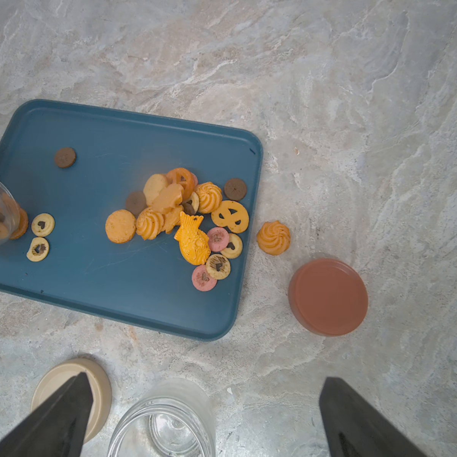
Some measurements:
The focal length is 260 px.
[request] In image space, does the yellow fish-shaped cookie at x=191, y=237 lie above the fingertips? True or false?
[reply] True.
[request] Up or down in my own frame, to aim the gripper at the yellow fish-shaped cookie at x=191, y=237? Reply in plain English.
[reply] For pointing at the yellow fish-shaped cookie at x=191, y=237, the required vertical shift in the gripper's own frame is down.
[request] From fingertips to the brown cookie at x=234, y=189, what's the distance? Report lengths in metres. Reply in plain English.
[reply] The gap between the jaw tips and the brown cookie at x=234, y=189 is about 0.277 metres.
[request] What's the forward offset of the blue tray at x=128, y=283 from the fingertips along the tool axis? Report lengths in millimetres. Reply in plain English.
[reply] For the fingertips to be even with the blue tray at x=128, y=283, the arm must advance 204 millimetres.
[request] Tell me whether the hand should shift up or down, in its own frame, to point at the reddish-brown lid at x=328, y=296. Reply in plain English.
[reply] In the gripper frame, pointing straight at the reddish-brown lid at x=328, y=296 requires the gripper to move down.
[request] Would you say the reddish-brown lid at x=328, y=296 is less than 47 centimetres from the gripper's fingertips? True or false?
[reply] True
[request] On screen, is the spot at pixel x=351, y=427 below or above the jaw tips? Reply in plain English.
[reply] The spot at pixel x=351, y=427 appears below the jaw tips in the photo.
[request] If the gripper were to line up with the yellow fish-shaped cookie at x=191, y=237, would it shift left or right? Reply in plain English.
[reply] For alignment with the yellow fish-shaped cookie at x=191, y=237, the direction of travel is left.
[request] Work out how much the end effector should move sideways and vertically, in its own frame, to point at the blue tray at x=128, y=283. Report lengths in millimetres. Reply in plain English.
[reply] To line the gripper up with the blue tray at x=128, y=283 in its own frame, it should move 98 millimetres to the left and 99 millimetres down.
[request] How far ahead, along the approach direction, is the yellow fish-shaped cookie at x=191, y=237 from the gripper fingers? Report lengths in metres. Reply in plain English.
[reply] The remaining forward travel before the fingers are even with the yellow fish-shaped cookie at x=191, y=237 is 0.211 metres.
